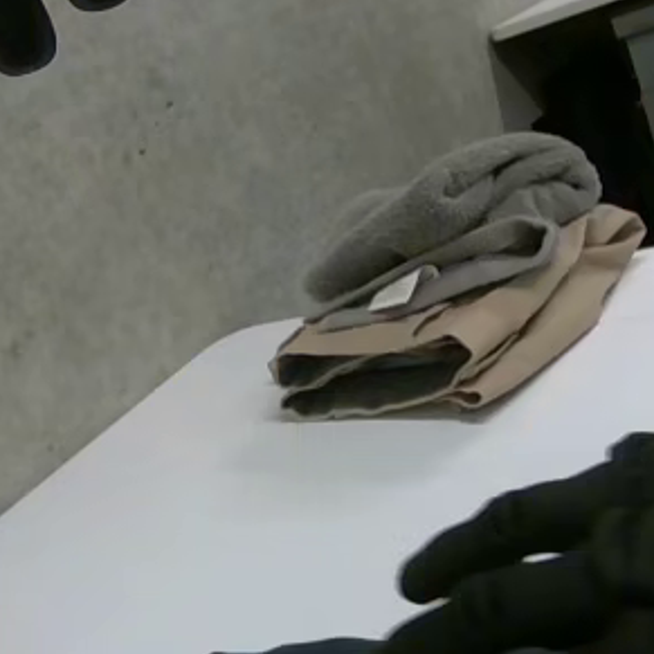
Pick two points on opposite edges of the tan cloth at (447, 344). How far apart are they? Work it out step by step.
Physical size ≈ 26.0 cm
Endpoints: (285, 411), (620, 274)
Size in the image = √((620 − 285)² + (411 − 274)²) = 362 px
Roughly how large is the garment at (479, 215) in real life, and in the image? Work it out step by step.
Physical size ≈ 22.1 cm
Endpoints: (305, 285), (593, 170)
Size in the image = √((593 − 305)² + (285 − 170)²) = 310 px
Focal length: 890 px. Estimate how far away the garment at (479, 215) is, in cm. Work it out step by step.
Depth = focal length × physical size ÷ size in the image = 890 × 22.1 ÷ 310 = 63.4 cm
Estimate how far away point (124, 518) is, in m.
0.60
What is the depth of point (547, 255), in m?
0.57
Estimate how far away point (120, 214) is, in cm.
85.9
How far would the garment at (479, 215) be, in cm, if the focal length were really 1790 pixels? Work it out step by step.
Depth = focal length × physical size ÷ size in the image = 1790 × 22.1 ÷ 310 = 127.6 cm
